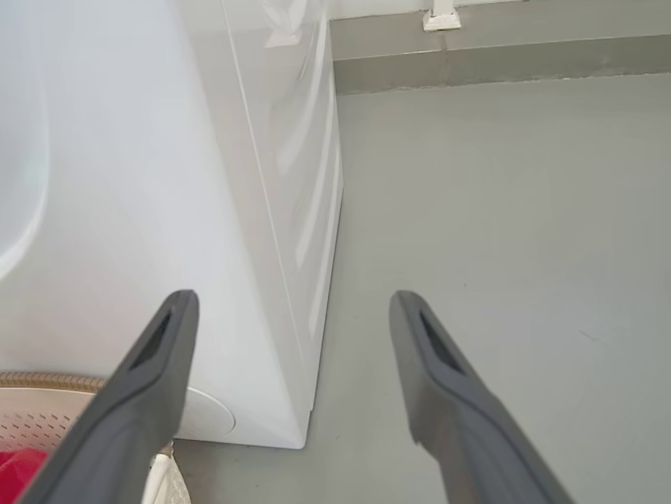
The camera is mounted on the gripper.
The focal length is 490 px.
how much farther is the spot at pixel (474, 197) compared to the spot at pixel (67, 339)
Give it in inches.
16.2 in
I'm trying to tell which is farther from the camera, the spot at pixel (207, 221) or the spot at pixel (328, 465).
the spot at pixel (328, 465)
Tell me the distance between the spot at pixel (437, 393) and the spot at pixel (474, 197). Give it in inches.
28.2 in
20 in: is the spot at pixel (442, 57) farther than that from the camera? Reply YES or NO.
YES
Camera distance of the spot at pixel (437, 393) (inches)?
3.3 in
Tell me how far into the scene the spot at pixel (394, 22) sits, measured from the camera. Give it in inches.
45.3 in
Between the spot at pixel (442, 57) and the spot at pixel (67, 339), how far is it (inches)?
35.7 in
